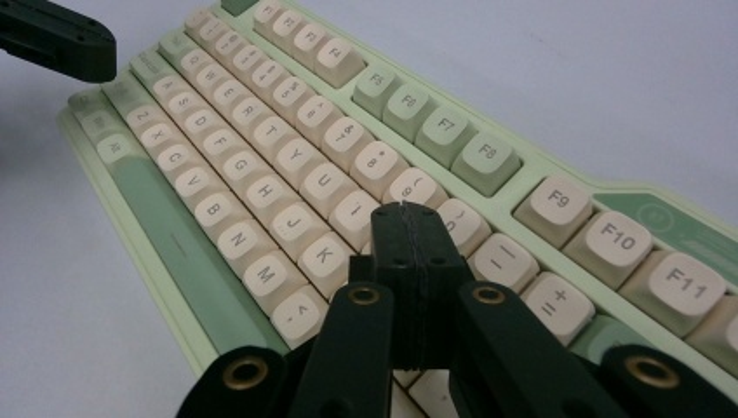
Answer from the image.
Input: How far back from the lens is the point at (723, 150) in centimeters?
Output: 15.9
Input: In three-dimensional space, how far apart are the point at (549, 133) and the point at (723, 150) in centimeters?
Output: 6.9
Input: How far is the point at (462, 260) away from the point at (155, 394) in centimeters?
Output: 13.4
Input: Tell me the distance from the viewpoint to the point at (665, 159). Use centimeters.
Output: 16.1
